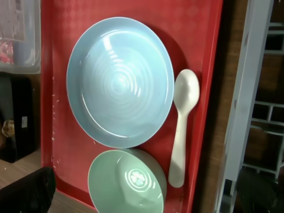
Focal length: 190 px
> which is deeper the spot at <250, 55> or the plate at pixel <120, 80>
The plate at pixel <120, 80>
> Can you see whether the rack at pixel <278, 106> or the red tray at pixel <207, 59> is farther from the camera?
The red tray
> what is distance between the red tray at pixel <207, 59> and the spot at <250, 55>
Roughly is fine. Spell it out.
Ten centimetres
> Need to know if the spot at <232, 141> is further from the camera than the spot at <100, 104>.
No
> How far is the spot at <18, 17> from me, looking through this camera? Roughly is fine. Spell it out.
Thirty-three centimetres
